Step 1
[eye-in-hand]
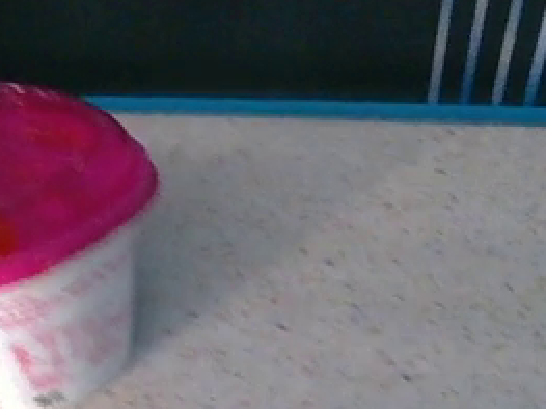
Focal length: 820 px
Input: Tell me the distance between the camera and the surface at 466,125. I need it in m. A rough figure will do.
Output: 0.50
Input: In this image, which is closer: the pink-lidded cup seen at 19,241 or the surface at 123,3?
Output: pink-lidded cup seen at 19,241
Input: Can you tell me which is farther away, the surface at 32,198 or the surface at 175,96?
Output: surface at 175,96
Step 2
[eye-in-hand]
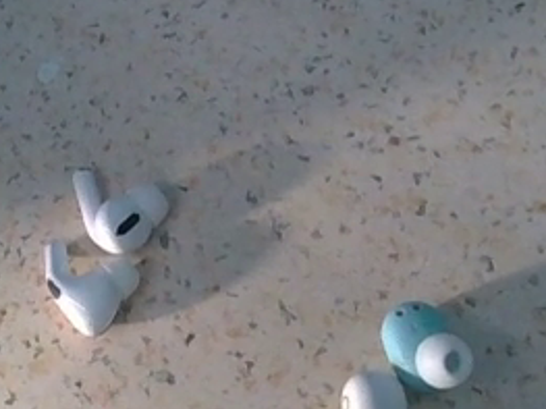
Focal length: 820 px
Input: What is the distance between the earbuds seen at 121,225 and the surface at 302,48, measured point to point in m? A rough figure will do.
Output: 0.07
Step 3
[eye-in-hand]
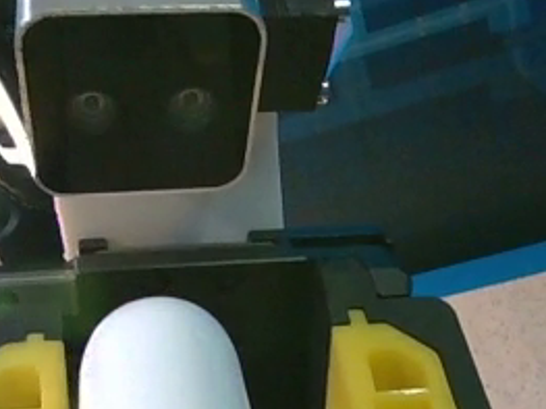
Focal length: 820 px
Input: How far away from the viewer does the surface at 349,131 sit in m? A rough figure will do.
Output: 0.78
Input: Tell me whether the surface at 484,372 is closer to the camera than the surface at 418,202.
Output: yes
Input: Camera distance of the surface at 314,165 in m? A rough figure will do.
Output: 0.79
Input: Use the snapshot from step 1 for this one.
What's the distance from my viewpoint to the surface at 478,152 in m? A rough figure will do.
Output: 0.46
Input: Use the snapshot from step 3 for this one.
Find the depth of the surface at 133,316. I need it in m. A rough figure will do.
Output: 0.11
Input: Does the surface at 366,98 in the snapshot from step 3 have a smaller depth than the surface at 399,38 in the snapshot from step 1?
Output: no
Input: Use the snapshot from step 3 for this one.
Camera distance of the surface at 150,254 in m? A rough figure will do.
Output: 0.18
